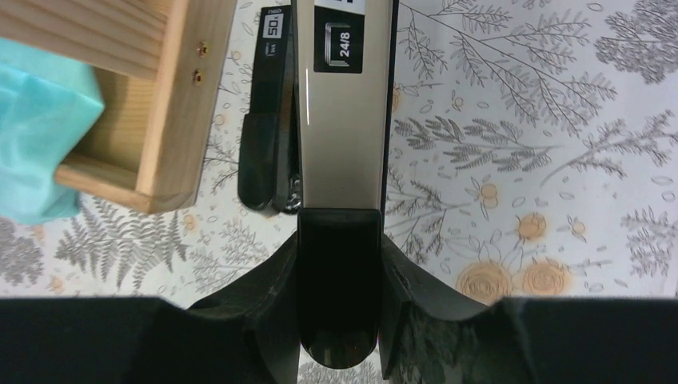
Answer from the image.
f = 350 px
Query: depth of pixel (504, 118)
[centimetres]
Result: 24.1 cm
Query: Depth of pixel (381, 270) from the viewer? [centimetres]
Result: 11.9 cm
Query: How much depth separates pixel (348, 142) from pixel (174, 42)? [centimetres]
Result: 13.1 cm
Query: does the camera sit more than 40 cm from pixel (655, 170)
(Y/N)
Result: N
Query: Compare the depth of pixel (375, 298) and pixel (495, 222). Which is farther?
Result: Pixel (495, 222)
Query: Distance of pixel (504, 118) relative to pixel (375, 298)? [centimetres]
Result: 18.5 cm
